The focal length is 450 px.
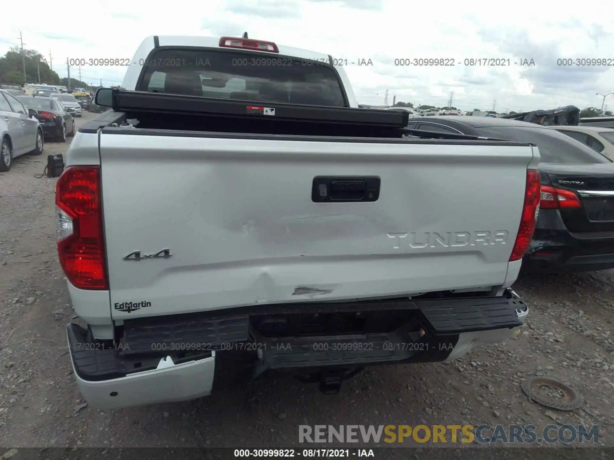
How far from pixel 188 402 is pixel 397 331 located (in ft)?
4.62

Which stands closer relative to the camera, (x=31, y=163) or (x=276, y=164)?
(x=276, y=164)

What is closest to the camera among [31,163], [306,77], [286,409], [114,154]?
[114,154]

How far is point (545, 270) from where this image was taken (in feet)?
14.3

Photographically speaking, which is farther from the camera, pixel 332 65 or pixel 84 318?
pixel 332 65

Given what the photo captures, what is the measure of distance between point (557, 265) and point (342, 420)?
9.04ft

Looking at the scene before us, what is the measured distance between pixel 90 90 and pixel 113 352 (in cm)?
8521

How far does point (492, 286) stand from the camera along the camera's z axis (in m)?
2.48

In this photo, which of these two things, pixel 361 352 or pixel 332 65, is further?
pixel 332 65

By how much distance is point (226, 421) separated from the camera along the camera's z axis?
8.79ft

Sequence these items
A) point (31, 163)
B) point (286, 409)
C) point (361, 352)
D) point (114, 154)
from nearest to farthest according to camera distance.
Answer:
point (114, 154), point (361, 352), point (286, 409), point (31, 163)

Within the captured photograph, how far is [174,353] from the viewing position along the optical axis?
1932 mm

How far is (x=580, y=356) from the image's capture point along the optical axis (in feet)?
11.9

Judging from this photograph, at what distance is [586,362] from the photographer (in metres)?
3.54

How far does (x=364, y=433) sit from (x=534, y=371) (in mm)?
1539

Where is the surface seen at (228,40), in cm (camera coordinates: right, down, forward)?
(-72, -172, 411)

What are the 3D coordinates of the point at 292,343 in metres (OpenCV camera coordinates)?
(-0.07, 0.55, 2.20)

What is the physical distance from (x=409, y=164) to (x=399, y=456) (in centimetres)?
162

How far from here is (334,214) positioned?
6.83 ft

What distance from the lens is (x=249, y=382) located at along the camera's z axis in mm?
2342

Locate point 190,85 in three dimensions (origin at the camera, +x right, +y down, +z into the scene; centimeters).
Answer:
(-100, -124, 387)

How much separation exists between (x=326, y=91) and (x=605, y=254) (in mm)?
3070

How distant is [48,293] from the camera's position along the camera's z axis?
4.18 metres
